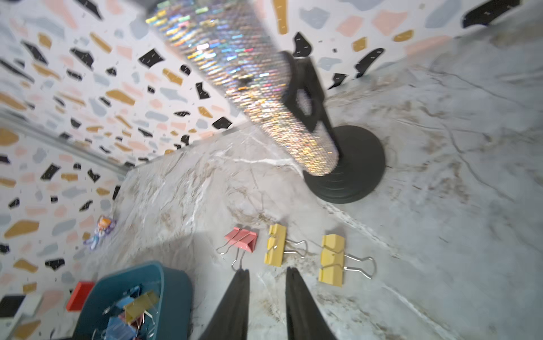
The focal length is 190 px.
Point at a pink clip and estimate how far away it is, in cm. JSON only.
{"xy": [240, 237], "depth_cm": 30.1}
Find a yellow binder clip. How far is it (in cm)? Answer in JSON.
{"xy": [332, 255], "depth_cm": 21.6}
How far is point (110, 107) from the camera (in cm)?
49.4
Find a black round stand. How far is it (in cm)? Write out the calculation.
Location: (353, 180)
Edges: (325, 200), (371, 132)
Apparent span = sqrt((371 - 325)**2 + (200 - 132)**2) = 82 px
True span ~ 10.6 cm
Distance = focal length * true span / apparent span = 190 * 10.6 / 82 = 24.6 cm
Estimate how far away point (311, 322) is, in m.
0.06
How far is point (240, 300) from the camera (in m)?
0.07
